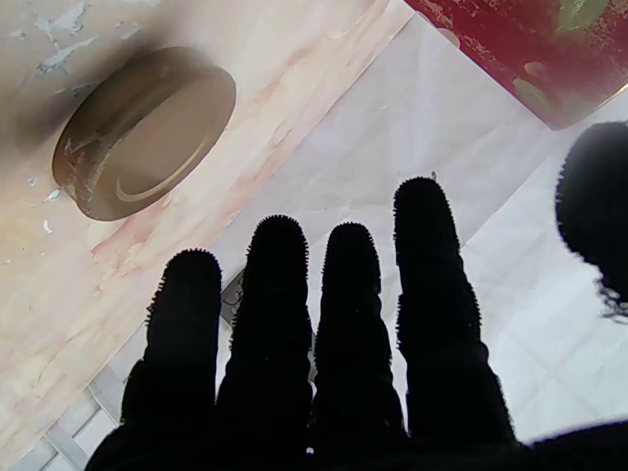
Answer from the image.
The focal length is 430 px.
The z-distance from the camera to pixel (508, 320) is 51 cm.
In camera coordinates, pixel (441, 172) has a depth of 53 cm.
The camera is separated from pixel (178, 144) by 21 cm.
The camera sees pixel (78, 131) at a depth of 16 cm.
